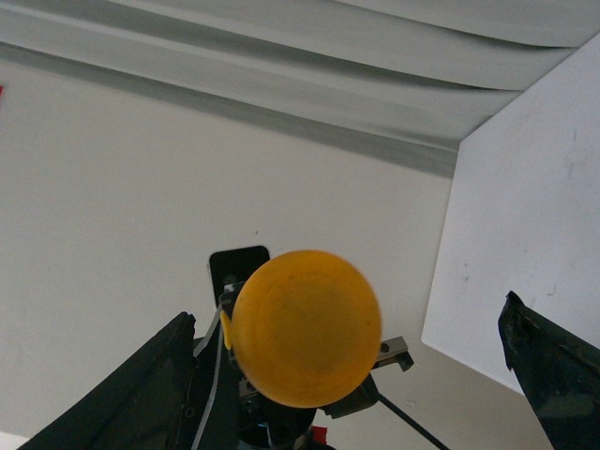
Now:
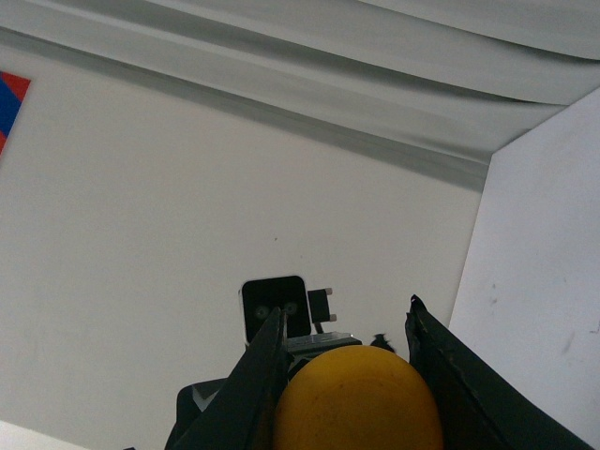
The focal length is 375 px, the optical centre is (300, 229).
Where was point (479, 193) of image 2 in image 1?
[450, 179]
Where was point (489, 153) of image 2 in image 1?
[458, 140]
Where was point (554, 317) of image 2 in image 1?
[519, 286]
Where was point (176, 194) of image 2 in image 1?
[157, 193]
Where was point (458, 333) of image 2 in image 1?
[436, 312]
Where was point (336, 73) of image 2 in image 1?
[306, 68]
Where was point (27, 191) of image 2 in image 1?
[5, 198]
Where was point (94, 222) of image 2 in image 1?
[75, 225]
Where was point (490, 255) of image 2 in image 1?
[462, 236]
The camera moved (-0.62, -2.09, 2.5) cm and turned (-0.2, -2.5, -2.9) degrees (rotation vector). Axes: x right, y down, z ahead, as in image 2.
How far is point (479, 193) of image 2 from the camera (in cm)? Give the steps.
Same point in image 1: (450, 179)
Lens distortion: small
With the camera's turn undone = (450, 179) rotated by (0.2, 2.5, 2.9) degrees = (472, 185)
Shift in y = 185 − 193 = -8 px, too small to triangulate
Estimated depth ≈ 82.7 cm
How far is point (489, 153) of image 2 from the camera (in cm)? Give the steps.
Same point in image 1: (458, 140)
Lens distortion: small
With the camera's turn undone = (458, 140) rotated by (0.2, 2.5, 2.9) degrees = (482, 146)
Shift in x = 482 − 489 = -7 px, too small to triangulate
Estimated depth ≈ 80.7 cm
